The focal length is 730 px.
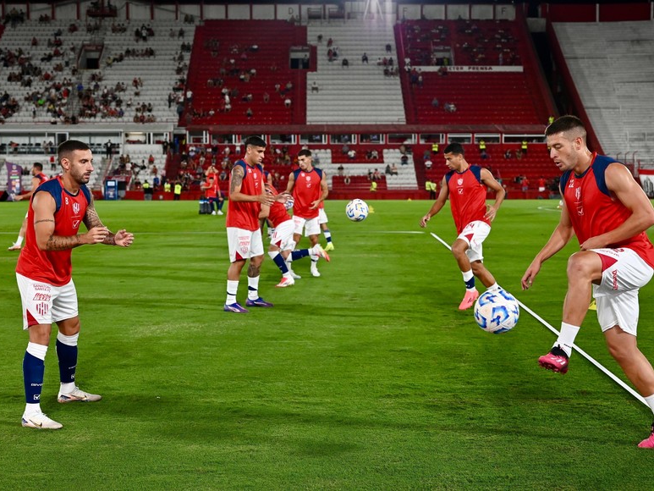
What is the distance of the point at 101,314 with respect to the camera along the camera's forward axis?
10.1 m

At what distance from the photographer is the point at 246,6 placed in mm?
72553

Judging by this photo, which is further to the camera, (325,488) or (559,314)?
(559,314)

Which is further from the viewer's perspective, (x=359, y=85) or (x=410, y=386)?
(x=359, y=85)

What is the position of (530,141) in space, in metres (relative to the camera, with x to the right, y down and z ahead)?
(16.95, -8.65, 60.80)

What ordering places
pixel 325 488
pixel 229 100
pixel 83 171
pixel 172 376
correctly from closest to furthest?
pixel 325 488 → pixel 83 171 → pixel 172 376 → pixel 229 100

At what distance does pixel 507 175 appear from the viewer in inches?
2250

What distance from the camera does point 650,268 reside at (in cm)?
484

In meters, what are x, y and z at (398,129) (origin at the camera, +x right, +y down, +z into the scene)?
(5.95, -9.56, 60.34)

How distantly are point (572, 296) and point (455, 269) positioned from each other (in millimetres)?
10151

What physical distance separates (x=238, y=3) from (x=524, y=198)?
36368 mm

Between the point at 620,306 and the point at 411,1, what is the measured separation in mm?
72574

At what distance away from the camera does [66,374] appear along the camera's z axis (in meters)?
6.05

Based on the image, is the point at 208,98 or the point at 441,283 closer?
the point at 441,283

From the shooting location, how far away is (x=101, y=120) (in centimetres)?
5984

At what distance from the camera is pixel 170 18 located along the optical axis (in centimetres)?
7241

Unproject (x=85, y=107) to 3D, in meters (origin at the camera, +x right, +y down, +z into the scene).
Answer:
(-20.35, -11.64, 61.51)

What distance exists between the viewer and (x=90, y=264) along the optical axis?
15.6m

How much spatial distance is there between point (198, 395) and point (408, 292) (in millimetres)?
6178

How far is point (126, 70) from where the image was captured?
6606 cm

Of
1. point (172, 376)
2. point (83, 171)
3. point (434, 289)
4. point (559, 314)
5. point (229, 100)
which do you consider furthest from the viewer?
point (229, 100)

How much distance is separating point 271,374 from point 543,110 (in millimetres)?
60614

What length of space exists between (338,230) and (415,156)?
37.0 m
